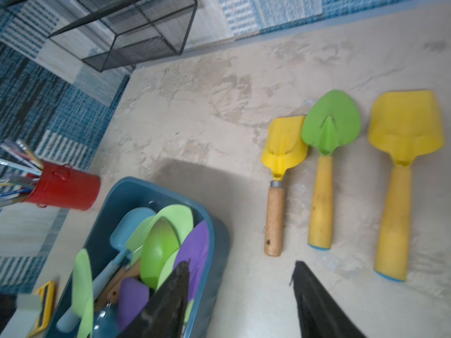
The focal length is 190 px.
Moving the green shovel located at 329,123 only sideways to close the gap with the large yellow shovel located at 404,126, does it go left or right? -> right
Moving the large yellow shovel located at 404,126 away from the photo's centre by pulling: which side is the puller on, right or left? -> right
